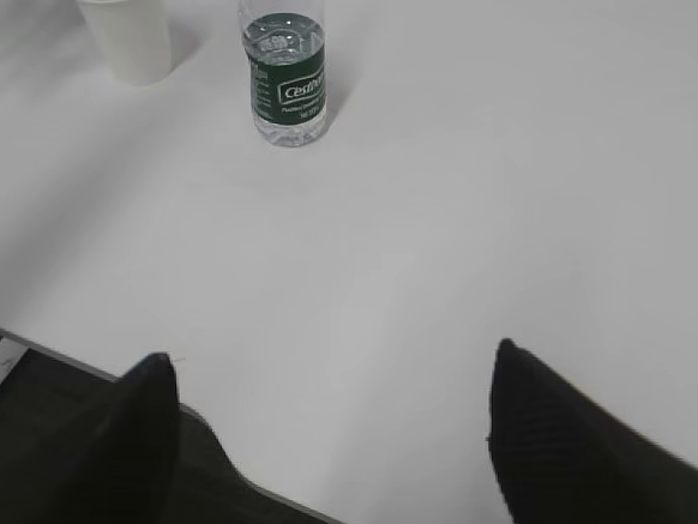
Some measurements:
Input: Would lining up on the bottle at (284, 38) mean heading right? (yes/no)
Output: No
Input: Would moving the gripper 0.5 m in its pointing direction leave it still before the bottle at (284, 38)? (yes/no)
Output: No
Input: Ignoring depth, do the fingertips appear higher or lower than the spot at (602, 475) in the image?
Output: Higher
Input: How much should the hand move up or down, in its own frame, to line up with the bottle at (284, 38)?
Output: 0.048 m up
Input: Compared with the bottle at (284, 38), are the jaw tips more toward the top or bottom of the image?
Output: Bottom
